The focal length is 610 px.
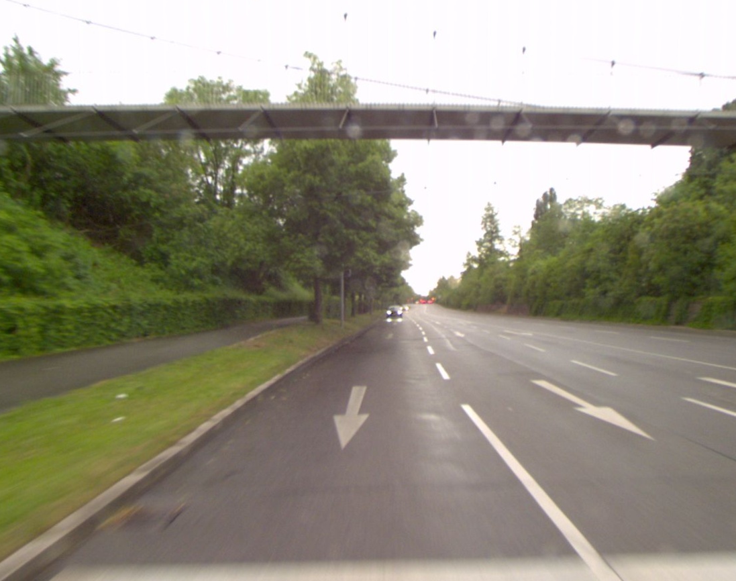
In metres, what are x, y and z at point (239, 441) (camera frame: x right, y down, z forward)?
(-1.61, 1.90, 7.62)

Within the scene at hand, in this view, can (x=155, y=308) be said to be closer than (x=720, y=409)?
No

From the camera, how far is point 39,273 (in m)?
14.7

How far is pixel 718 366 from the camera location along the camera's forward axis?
569 inches

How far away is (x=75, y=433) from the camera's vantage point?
736cm

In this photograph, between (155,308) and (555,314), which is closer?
(155,308)

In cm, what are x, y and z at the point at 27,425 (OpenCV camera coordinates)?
(-415, 165, 746)

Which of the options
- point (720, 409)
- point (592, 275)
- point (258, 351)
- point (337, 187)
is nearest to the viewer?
point (720, 409)

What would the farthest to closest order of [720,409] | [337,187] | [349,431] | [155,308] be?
[337,187] → [155,308] → [720,409] → [349,431]

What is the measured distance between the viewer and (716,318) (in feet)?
85.8

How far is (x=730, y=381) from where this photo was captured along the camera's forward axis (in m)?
11.9

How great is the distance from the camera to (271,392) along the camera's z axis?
11267 mm

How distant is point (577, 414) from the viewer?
8.91 metres

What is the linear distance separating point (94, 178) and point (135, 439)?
916 inches

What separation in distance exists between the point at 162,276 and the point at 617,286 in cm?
2658

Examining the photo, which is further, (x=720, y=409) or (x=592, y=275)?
(x=592, y=275)

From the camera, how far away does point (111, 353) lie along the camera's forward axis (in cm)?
1534

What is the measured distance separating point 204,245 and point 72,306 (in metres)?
15.1

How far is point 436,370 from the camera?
592 inches

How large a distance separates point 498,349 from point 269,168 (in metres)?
11.8

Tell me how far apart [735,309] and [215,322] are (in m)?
21.5

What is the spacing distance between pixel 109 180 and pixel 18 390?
19958 mm

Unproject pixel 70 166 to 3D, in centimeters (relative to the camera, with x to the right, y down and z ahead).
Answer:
(-1359, -560, 2821)
